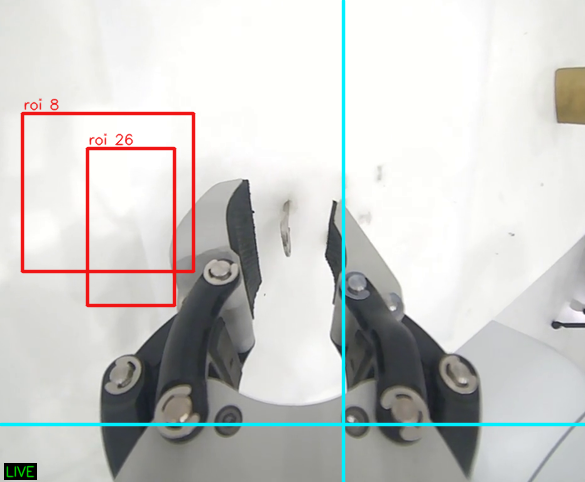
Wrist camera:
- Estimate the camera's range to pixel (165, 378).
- Estimated at 2.7 inches.
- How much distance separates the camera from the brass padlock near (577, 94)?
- That's 8.0 inches.
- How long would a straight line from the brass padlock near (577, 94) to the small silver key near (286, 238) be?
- That's roughly 9.9 inches.
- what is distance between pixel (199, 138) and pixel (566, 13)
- 11.3 inches
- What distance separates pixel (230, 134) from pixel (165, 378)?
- Looks like 3.9 inches.
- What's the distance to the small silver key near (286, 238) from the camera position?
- The camera is 6.2 inches from the small silver key near (286, 238).
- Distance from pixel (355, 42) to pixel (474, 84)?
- My estimate is 3.8 inches.
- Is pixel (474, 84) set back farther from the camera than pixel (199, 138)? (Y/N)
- Y
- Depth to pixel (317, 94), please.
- 5.5 inches, roughly.
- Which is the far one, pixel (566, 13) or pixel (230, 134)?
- Pixel (566, 13), I'd say.
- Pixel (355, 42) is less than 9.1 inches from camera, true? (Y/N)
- Y
